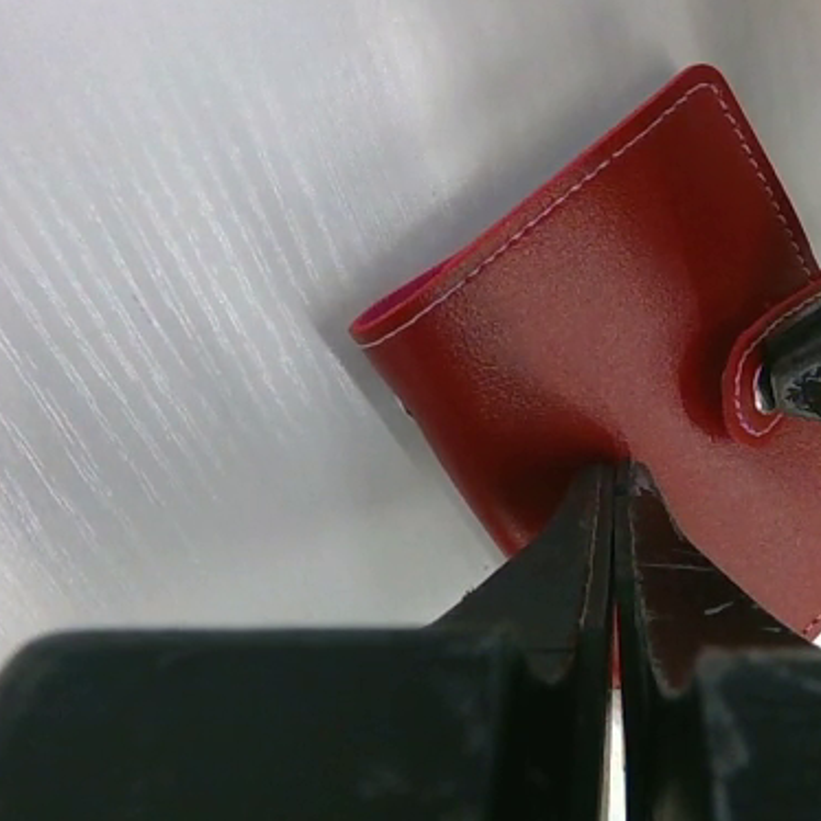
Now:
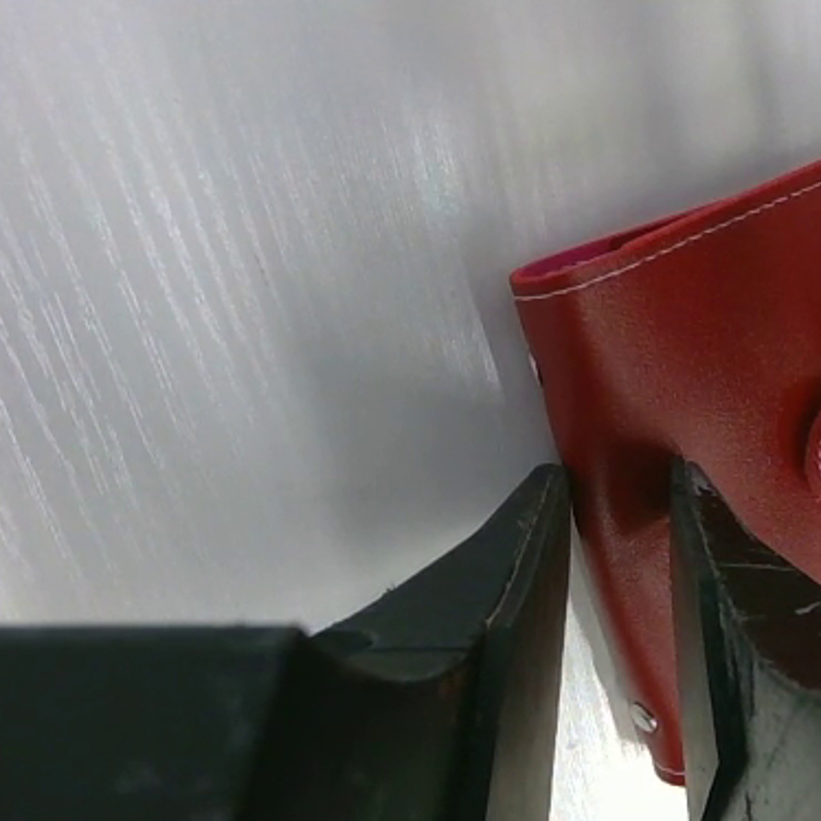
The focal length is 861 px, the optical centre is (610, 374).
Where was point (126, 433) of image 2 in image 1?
[29, 484]
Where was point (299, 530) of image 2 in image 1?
[222, 555]
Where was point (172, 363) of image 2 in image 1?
[64, 410]
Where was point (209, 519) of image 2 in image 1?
[128, 556]
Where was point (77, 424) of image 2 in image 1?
out of view
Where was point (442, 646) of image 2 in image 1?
on the gripper
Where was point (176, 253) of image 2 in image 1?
[50, 303]
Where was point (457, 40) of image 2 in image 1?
[306, 53]
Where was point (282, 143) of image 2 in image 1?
[140, 181]
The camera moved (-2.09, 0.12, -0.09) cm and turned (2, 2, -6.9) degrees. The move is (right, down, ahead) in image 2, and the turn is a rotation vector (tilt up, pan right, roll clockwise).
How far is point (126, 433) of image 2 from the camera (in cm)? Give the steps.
In image 1: (29, 484)
Lens distortion: too large to triangulate
Depth by eye ~ 11.8 cm
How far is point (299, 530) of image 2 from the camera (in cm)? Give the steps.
In image 1: (222, 555)
Lens distortion: small
Without the rotation = (222, 555) rotated by (-2, -2, 6.9) degrees = (161, 539)
Disparity in x = 161 - 299 = -138 px
Pixels from centre = 161 - 610 = -449 px
Depth = (focal length * move right - pixels from centre * move ahead) / disparity = (861 * (-2.09) - (-449) * (-0.09)) / (-138) = (-1799.49 - 40.41) / (-138) = -1839.9 / (-138) = 13.3 cm
